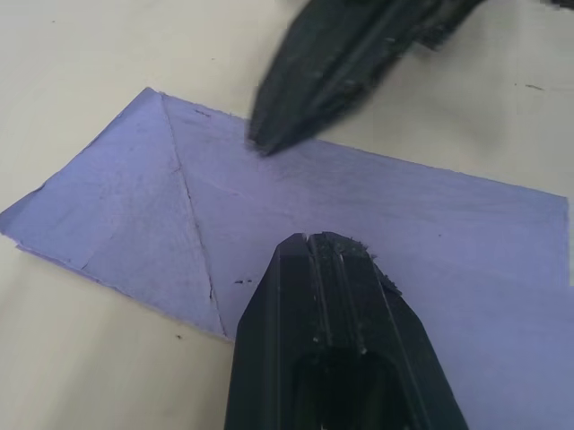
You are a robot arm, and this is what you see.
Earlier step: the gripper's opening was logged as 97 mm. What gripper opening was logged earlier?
The logged gripper opening was 97 mm.
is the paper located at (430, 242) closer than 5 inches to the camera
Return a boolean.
True
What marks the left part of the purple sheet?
A crease or fold line runs across it.
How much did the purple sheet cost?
The photo can't tell what it cost.
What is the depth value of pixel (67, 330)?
Approximately 3.6 inches.
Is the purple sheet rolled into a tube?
No, it is lying flat on the surface.
